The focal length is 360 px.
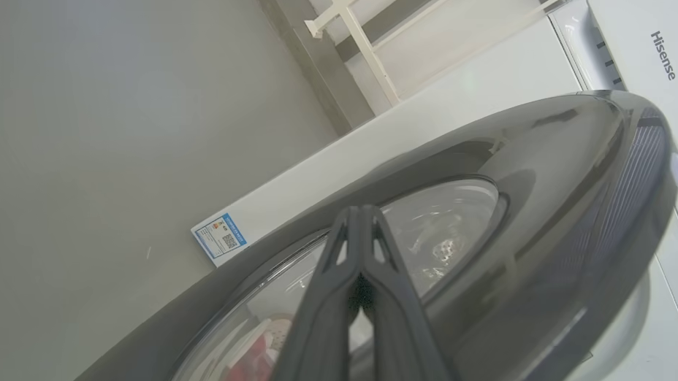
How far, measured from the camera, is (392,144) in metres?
0.46

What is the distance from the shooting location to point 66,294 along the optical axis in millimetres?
569

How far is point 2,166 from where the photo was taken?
55.6cm

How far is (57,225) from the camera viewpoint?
59.4cm

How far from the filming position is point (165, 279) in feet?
2.17

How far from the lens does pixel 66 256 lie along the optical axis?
1.936 feet

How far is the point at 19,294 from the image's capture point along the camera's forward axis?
0.52m
